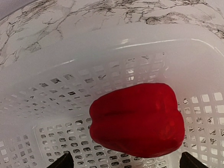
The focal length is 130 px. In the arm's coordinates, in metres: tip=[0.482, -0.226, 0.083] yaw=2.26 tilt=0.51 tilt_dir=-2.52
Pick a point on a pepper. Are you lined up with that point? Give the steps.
Pepper: pixel (138, 119)
Where the gripper would land: (125, 156)
Error right in the picture ≈ 0.011 m
Error up in the picture ≈ 0.034 m
Picture right, in the arm's axes = (cos(yaw), sin(yaw)) = (cos(2.26), sin(2.26)) = (-0.636, 0.772)
Picture up, in the arm's axes = (-sin(yaw), cos(yaw)) = (-0.772, -0.636)
Move = error right × picture right + error up × picture up = 0.011 × (-0.636, 0.772) + 0.034 × (-0.772, -0.636) = (-0.033, -0.013) m
Goal = tip + move = (0.482, -0.226) + (-0.033, -0.013) = (0.449, -0.239) m
Length of the move = √((-0.033)² + (-0.013)²) = 0.035 m
Lined up (within 0.02 m)? 0.035 ≥ 0.02, so no
